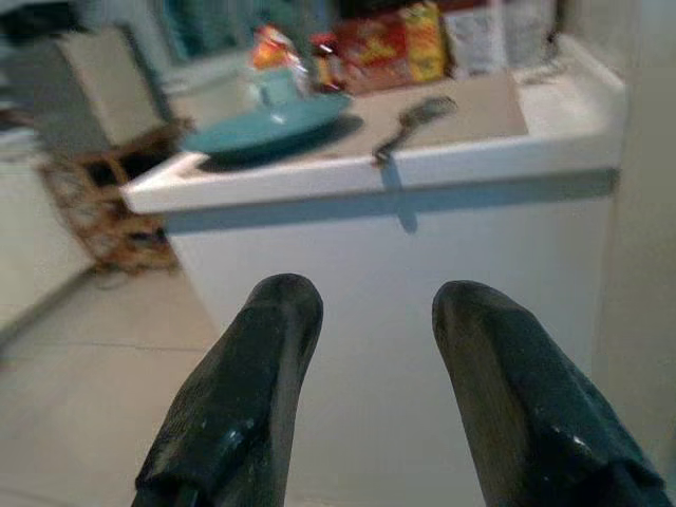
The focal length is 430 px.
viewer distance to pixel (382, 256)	52.1 cm
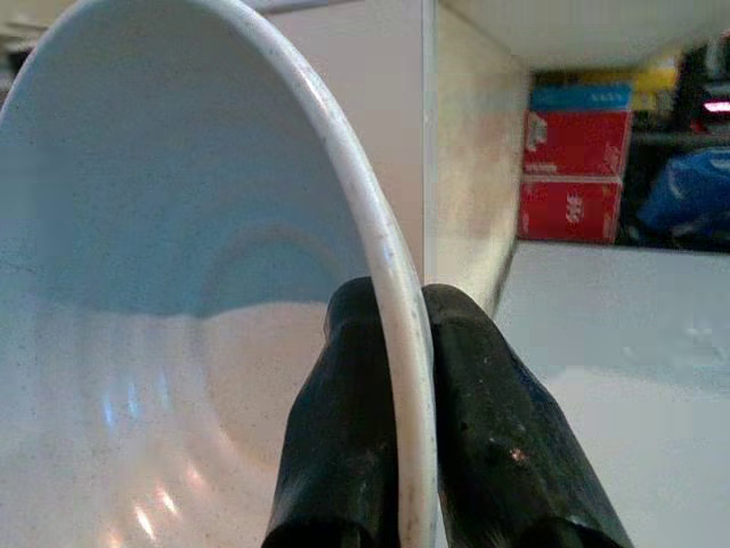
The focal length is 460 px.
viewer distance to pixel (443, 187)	28.2 cm
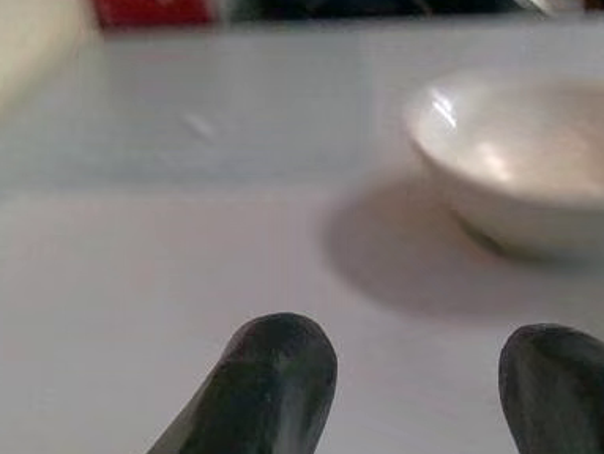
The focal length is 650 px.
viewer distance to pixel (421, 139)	35.3 cm
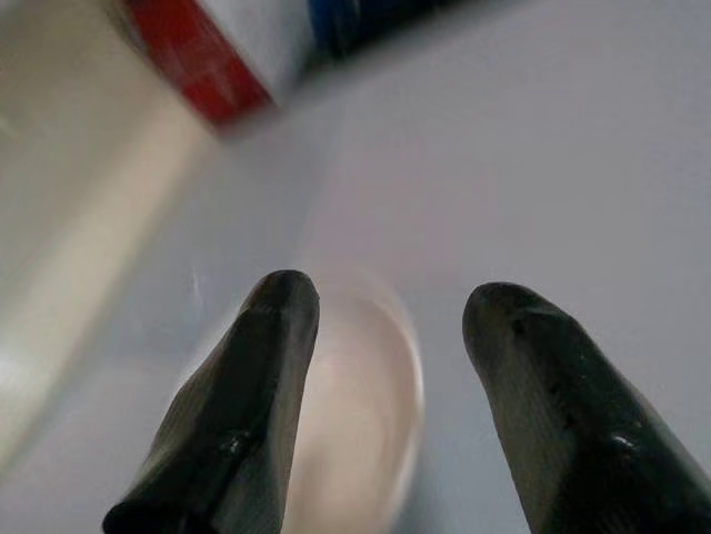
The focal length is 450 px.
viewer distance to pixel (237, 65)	66.3 cm
